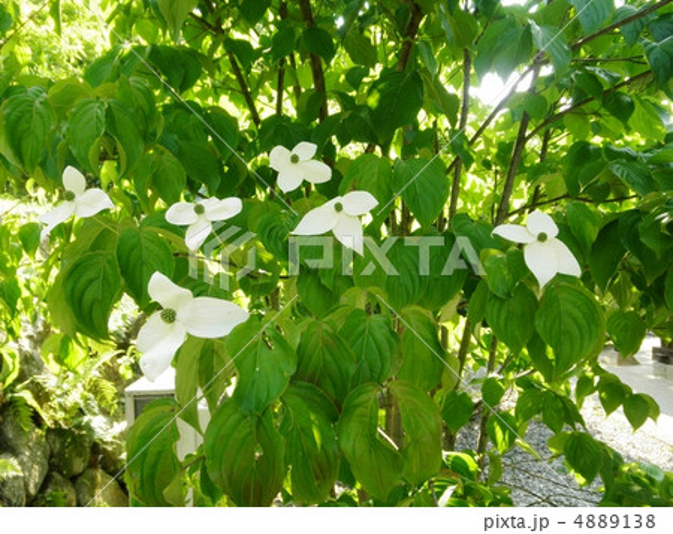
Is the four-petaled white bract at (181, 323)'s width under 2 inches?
no
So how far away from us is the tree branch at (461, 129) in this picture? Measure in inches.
approximately 42.4 inches
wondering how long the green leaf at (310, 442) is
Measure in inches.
approximately 3.8 inches
